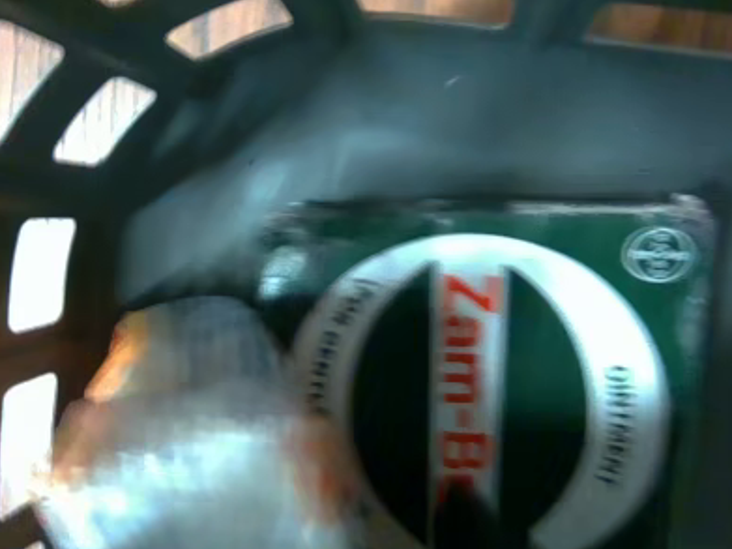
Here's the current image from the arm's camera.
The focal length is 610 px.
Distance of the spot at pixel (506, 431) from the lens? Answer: 0.106 meters
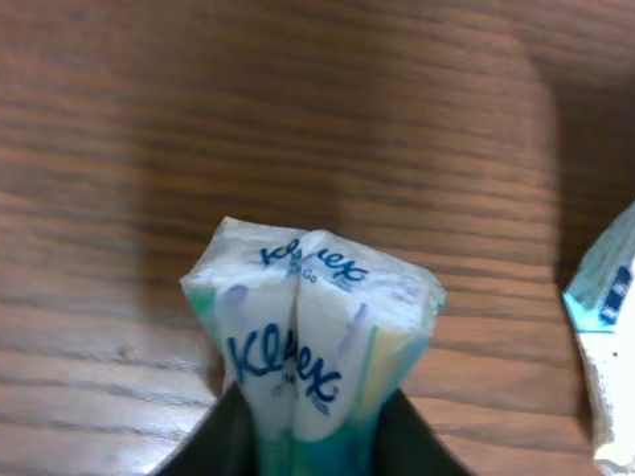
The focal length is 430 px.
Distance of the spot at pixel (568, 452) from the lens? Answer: 0.166 meters
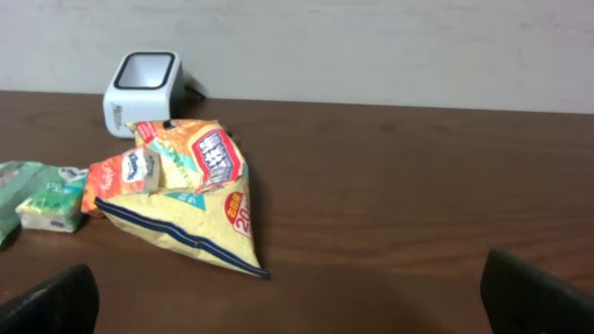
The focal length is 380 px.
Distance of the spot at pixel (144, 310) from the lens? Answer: 0.281 meters
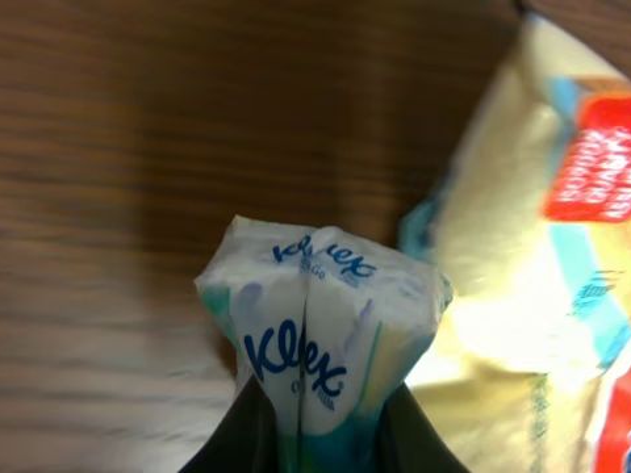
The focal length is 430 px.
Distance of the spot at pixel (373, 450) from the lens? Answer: 0.072 meters
